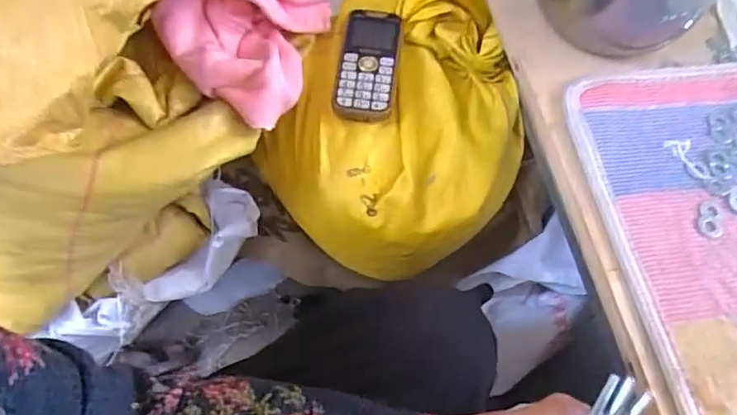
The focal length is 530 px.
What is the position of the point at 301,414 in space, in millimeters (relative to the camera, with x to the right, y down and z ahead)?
(-40, 124, 311)

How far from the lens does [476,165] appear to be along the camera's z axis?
1.694 feet

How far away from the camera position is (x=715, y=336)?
1.120 feet

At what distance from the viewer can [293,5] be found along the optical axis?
1.740 ft

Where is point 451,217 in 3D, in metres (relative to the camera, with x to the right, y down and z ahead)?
(0.079, 0.010, 0.499)

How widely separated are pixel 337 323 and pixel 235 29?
0.301 m

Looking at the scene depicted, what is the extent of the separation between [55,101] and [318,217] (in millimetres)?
252

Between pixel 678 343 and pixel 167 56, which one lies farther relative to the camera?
pixel 167 56

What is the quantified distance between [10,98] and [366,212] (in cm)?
28.2

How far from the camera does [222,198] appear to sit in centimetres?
56.7

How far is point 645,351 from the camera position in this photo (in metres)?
0.335

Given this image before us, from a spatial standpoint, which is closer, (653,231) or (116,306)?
(653,231)

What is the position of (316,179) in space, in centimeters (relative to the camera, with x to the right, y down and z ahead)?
(-4.8, -2.5, 50.2)

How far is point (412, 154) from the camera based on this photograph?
509 millimetres

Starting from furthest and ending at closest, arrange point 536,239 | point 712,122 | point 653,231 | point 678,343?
point 536,239, point 712,122, point 653,231, point 678,343

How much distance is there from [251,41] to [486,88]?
24.9 cm

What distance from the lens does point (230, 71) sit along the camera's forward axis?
0.473 metres

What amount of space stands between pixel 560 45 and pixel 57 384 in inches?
18.14

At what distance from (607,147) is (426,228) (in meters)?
0.171

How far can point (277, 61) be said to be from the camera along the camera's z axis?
0.483 metres

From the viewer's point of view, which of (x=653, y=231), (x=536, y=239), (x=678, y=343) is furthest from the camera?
(x=536, y=239)

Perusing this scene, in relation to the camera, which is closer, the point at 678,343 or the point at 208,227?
the point at 678,343

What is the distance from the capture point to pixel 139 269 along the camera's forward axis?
560 mm
